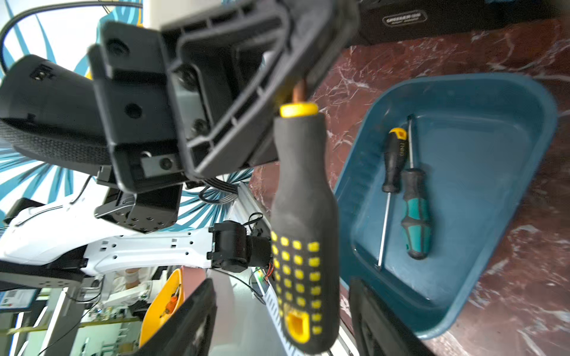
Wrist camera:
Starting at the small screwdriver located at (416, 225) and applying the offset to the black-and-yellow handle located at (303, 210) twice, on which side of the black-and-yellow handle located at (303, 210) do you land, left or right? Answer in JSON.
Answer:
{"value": "left"}
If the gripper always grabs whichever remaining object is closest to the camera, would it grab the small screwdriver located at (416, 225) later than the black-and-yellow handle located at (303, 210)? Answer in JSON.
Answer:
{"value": "yes"}
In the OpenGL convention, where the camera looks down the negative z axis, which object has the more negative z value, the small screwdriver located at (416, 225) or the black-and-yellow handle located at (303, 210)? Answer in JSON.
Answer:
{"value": "the small screwdriver"}
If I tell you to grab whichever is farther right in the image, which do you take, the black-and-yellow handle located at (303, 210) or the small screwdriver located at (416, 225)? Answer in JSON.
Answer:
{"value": "the small screwdriver"}
